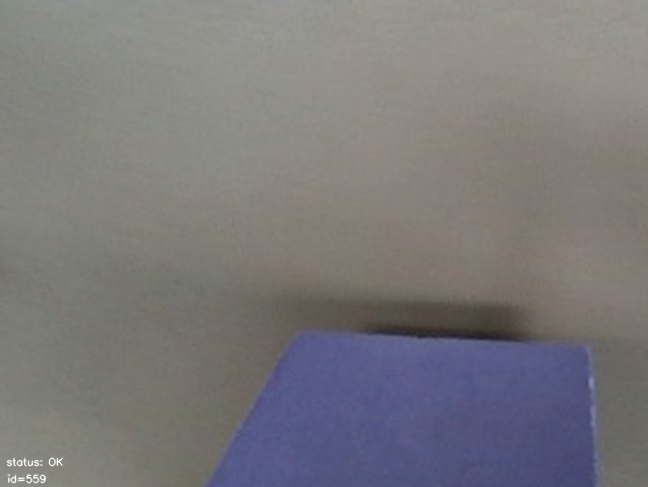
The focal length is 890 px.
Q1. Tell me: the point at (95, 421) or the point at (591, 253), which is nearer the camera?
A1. point at (591, 253)

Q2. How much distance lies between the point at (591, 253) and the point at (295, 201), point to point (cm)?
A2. 6.6

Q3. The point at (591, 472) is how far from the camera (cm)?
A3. 13.4

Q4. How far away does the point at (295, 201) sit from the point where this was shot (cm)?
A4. 19.8

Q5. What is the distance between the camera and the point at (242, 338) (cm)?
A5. 21.0

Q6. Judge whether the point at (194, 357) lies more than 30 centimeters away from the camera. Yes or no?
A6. no

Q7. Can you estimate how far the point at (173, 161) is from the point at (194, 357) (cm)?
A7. 4.6

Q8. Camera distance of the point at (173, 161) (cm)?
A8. 20.2

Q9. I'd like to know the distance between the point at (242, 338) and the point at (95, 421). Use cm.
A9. 4.4

